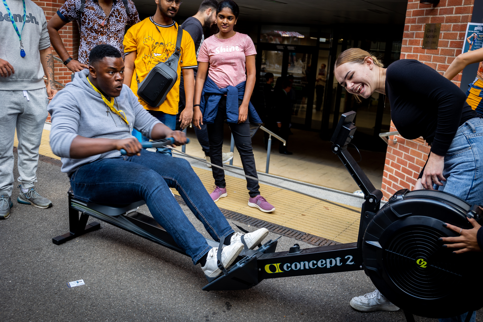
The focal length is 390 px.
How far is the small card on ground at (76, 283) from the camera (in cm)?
249.4
